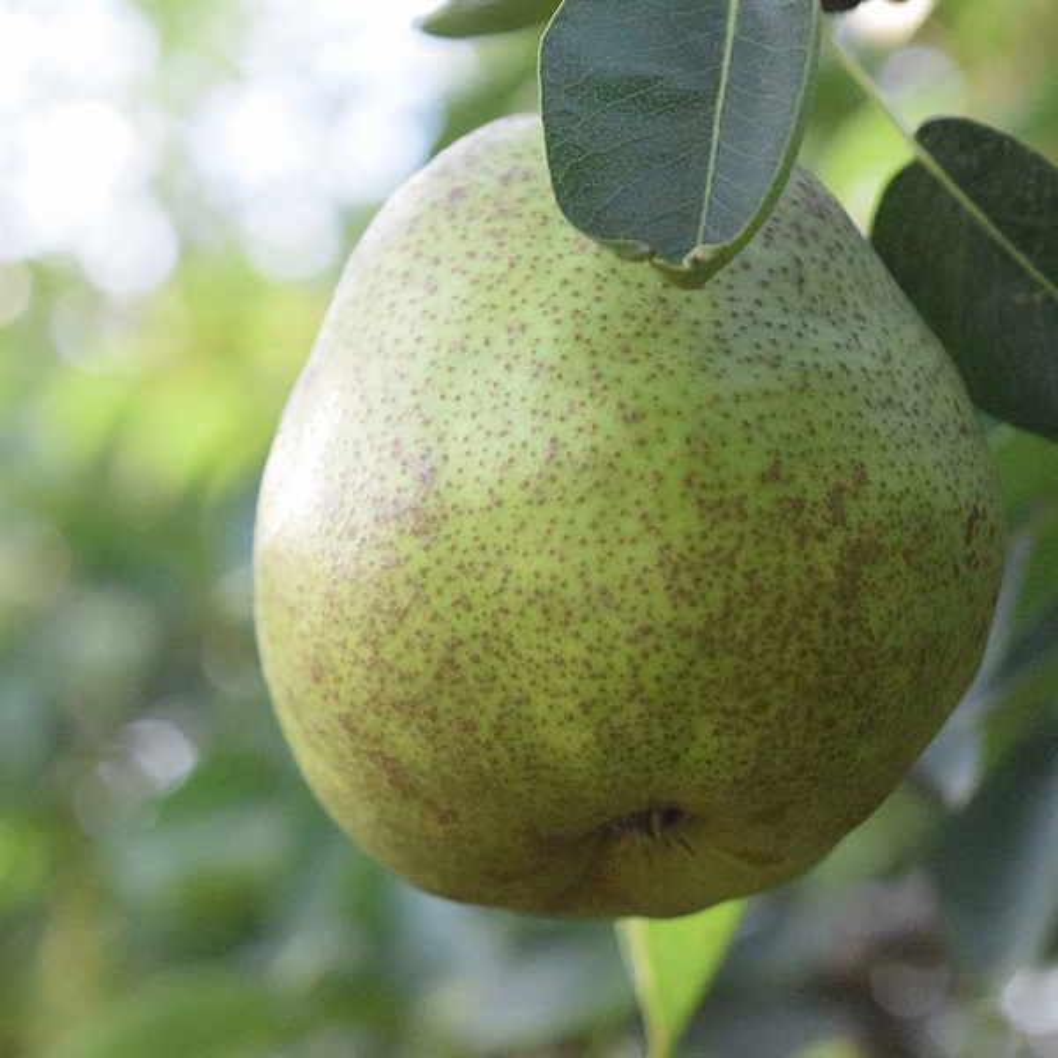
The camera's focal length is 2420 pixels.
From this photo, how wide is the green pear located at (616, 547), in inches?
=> Approx. 2.9 inches.
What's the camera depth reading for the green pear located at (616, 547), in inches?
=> Approx. 9.2 inches.
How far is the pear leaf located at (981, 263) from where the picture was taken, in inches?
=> Approx. 10.4 inches.
